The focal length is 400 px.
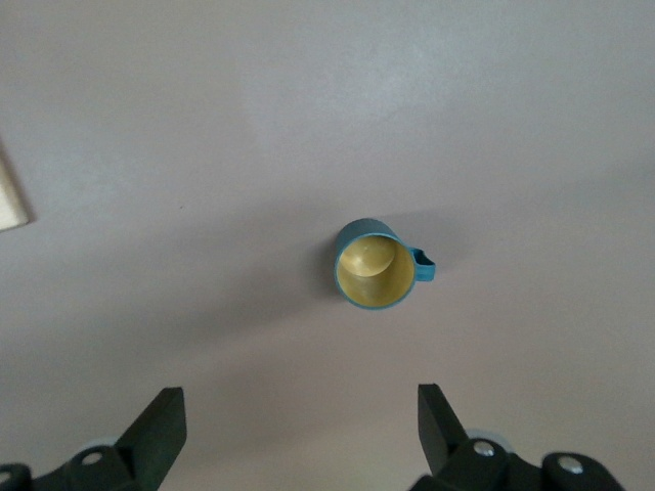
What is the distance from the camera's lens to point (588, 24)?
425 mm

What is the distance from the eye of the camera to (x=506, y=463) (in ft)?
0.33

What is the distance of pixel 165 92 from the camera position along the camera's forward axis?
1.448 feet

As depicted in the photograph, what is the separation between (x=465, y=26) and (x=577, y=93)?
0.492 ft

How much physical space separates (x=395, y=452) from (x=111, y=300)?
1.455 ft

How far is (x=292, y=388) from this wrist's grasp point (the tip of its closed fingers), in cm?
40.0

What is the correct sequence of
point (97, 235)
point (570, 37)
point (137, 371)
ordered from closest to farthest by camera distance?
1. point (570, 37)
2. point (97, 235)
3. point (137, 371)

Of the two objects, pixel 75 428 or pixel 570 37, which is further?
pixel 75 428

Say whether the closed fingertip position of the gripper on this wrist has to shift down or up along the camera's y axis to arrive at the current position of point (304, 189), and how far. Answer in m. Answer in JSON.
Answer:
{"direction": "up", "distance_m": 0.128}

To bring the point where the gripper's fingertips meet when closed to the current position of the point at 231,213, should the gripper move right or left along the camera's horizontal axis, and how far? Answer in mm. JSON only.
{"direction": "left", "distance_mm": 107}

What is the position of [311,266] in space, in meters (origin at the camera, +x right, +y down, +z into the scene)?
(-0.023, 0.024, 0.495)

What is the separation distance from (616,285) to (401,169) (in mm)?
319

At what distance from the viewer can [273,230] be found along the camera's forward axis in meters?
0.48

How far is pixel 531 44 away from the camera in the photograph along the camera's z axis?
1.410 feet

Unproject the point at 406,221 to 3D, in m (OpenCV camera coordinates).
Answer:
(0.093, -0.031, 0.481)

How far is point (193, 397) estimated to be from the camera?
542 mm

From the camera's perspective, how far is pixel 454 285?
0.50 m

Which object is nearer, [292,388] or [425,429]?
[425,429]

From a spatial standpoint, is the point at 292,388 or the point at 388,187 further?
the point at 292,388

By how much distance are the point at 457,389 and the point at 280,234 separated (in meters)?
0.32

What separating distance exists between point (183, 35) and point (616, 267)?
58.5 centimetres

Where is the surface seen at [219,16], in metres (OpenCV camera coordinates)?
(-0.119, -0.248, 0.422)

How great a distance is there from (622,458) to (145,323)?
699 mm

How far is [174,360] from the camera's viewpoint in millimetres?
527

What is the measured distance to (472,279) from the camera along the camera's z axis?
50.0 cm

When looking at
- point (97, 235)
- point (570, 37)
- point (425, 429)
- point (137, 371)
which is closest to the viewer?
point (425, 429)

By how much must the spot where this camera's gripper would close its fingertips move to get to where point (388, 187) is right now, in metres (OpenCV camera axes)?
(0.080, -0.130, 0.306)
